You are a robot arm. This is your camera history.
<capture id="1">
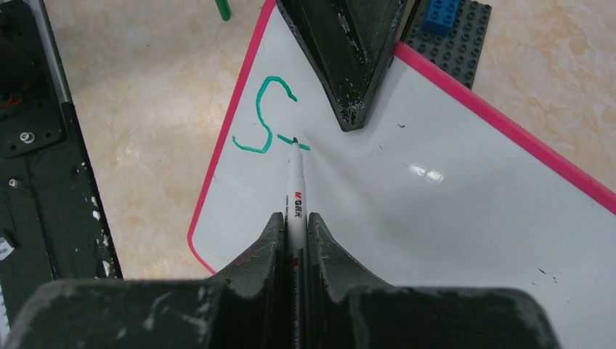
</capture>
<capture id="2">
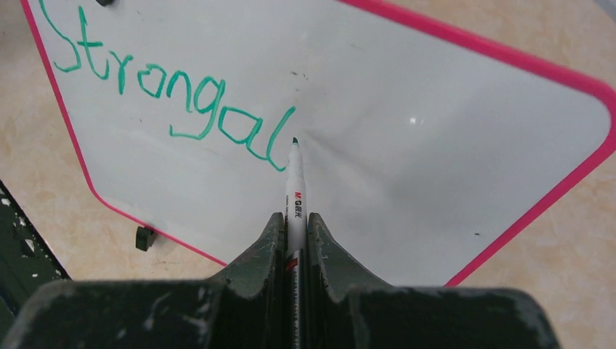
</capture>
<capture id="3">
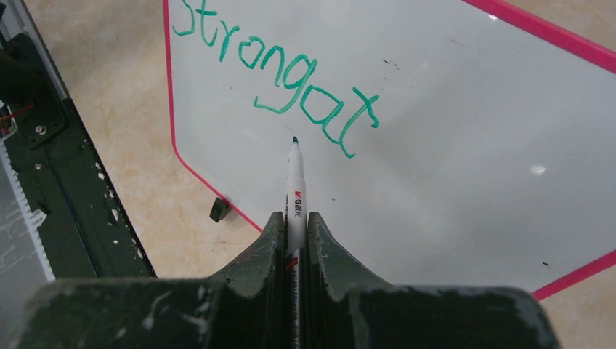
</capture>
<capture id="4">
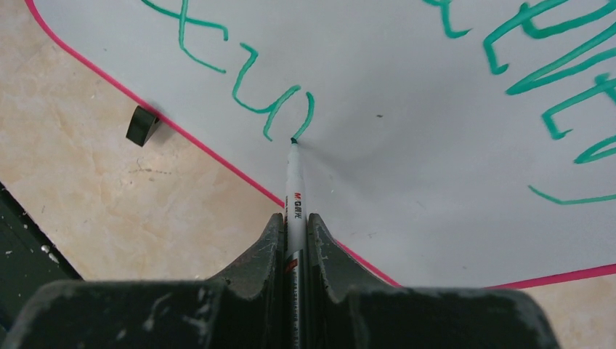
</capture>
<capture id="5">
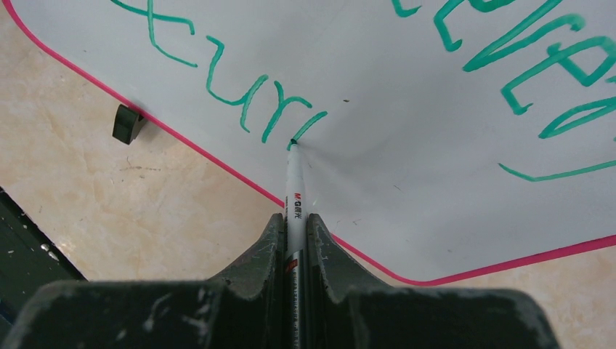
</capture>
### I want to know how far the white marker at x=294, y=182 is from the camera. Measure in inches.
~6.0 inches

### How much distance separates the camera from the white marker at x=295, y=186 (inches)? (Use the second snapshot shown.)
~5.8 inches

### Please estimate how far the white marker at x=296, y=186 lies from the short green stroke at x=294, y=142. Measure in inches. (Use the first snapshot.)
~1.7 inches

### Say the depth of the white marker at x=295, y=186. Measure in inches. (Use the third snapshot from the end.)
~5.9 inches

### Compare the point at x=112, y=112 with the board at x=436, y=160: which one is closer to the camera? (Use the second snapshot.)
the board at x=436, y=160

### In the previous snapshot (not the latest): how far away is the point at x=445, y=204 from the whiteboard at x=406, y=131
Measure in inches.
~2.0 inches

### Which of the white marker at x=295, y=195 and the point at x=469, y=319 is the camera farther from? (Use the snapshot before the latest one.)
the white marker at x=295, y=195

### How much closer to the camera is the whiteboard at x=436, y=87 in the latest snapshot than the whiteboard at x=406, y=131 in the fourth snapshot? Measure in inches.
0.8 inches

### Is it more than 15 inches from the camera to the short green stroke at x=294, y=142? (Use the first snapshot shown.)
no

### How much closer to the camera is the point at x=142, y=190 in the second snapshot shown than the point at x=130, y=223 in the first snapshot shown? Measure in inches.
1.9 inches

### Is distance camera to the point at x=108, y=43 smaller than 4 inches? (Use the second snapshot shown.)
no

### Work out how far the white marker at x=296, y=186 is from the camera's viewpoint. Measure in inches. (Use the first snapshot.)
~5.8 inches

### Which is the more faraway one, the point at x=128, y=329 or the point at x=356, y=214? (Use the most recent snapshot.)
the point at x=356, y=214

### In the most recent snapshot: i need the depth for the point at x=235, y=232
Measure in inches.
~10.6 inches

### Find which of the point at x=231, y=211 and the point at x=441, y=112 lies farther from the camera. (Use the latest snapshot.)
the point at x=231, y=211

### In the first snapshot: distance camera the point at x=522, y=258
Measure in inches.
~6.2 inches

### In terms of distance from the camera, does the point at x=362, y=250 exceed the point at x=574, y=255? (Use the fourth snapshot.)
yes

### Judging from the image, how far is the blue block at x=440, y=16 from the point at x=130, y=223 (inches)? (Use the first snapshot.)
~17.1 inches

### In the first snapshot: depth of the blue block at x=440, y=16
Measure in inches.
~14.6 inches

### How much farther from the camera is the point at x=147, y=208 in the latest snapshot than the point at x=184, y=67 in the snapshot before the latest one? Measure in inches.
3.3 inches

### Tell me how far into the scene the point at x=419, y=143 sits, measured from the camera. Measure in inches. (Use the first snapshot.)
~6.3 inches

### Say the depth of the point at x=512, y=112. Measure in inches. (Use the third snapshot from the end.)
~6.3 inches

